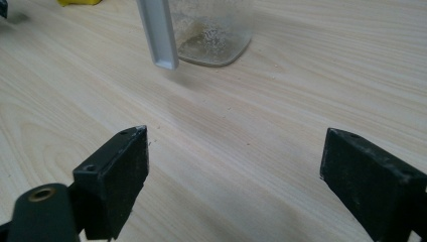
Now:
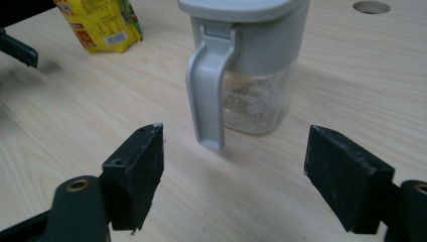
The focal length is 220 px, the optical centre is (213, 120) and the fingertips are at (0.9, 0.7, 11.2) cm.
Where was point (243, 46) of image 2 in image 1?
out of view
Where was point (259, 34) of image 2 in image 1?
out of view
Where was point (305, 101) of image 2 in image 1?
[265, 40]
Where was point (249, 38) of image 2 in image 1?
out of view
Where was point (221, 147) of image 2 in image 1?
[174, 67]
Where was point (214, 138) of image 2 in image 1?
[167, 59]
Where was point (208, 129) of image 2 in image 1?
[162, 51]
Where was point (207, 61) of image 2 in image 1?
out of view
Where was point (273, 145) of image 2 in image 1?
[231, 75]
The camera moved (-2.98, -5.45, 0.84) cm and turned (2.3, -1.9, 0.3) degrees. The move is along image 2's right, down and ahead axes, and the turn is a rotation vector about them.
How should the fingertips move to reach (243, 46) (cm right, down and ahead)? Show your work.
Match in image 1: out of view, so can't triangulate
Depth by eye ~ 13.4 cm
Right of the camera = (x - centre x) * depth / focal length = (243 - 213) * 13.4 / 220 = 1.8 cm
Down from the camera = (y - centre y) * depth / focal length = (46 - 120) * 13.4 / 220 = -4.5 cm
Offset = (right, down, depth) - fingertips = (1.8, -4.5, 13.4) - (0.9, 0.7, 11.2) = (0.9, -5.2, 2.2) cm
If I closed now, would that point be between the fingertips? no
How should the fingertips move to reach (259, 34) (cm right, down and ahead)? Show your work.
Match in image 1: out of view, so can't triangulate
Depth by eye ~ 12.7 cm
Right of the camera = (x - centre x) * depth / focal length = (259 - 213) * 12.7 / 220 = 2.7 cm
Down from the camera = (y - centre y) * depth / focal length = (34 - 120) * 12.7 / 220 = -5.0 cm
Offset = (right, down, depth) - fingertips = (2.7, -5.0, 12.7) - (0.9, 0.7, 11.2) = (1.8, -5.7, 1.5) cm
If I closed now, would that point be between the fingertips? no
